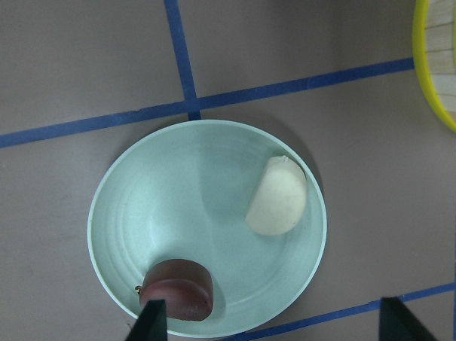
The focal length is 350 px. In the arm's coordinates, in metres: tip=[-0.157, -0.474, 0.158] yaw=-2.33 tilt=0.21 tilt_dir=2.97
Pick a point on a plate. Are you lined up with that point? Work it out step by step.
Plate: at (171, 199)
Spot straight below the gripper: (236, 197)
Offset right in the image ≈ -0.057 m
Offset up in the image ≈ 0.001 m
Image right, in the arm's axes = (cos(yaw), sin(yaw)) = (cos(-2.33), sin(-2.33)) = (-0.688, -0.725)
Image up, in the arm's axes = (-sin(yaw), cos(yaw)) = (0.725, -0.688)
Move = offset right × image right + offset up × image up = -0.057 × (-0.688, -0.725) + 0.001 × (0.725, -0.688) = (0.040, 0.041) m
Goal = tip + move = (-0.157, -0.474) + (0.040, 0.041) = (-0.117, -0.433) m
Length of the move = √(0.040² + 0.041²) = 0.057 m
Lined up (within 0.02 m)? 0.057 ≥ 0.02, so no
